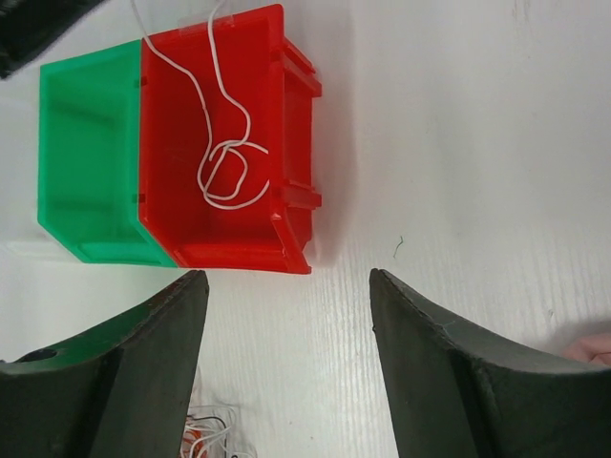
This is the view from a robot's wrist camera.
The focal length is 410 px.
**How far is the surface at 330,82 to the surface at 237,297 in m? Answer in JSON.**
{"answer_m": 0.198}

**Does the surface at 330,82 lie beyond 0.2 m of the camera? Answer in JSON.**
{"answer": true}

**Estimate the camera's range to the surface at 368,352. I need it in m. Answer in JSON.**
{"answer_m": 0.316}

**Tell me how far it is between the surface at 4,40 and the surface at 284,373. I need it in m. Answer in JSON.**
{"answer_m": 0.290}

**What's the range from the camera to the surface at 488,147 in m? Answer in JSON.**
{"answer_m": 0.286}

